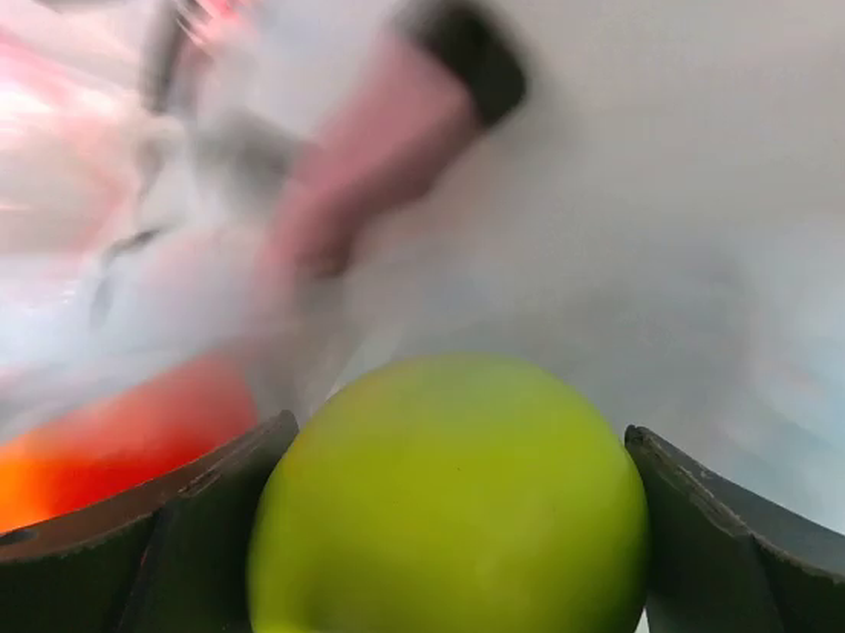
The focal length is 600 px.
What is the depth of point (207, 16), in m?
0.179
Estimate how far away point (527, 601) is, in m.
0.095
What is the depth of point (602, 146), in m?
0.205
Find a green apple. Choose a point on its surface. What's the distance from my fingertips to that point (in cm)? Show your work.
Where the fingertips would meet: pixel (463, 436), depth ≈ 14.9 cm
Green apple: pixel (447, 563), depth ≈ 9.3 cm
Forward = object depth − fingertip depth = 9.3 − 14.9 = -5.6 cm
Right of the fingertips ≈ 0.0 cm
Down from the fingertips ≈ 1.3 cm
Distance = √(forward² + right² + down²) = √((-5.6)² + 0.0² + 1.3²) = 5.7 cm
